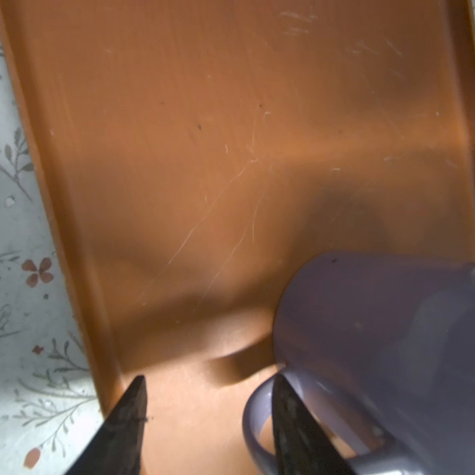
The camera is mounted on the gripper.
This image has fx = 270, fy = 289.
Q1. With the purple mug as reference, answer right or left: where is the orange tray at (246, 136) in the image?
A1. left

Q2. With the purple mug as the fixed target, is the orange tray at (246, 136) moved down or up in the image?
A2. down

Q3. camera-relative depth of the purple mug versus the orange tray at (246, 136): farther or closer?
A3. closer

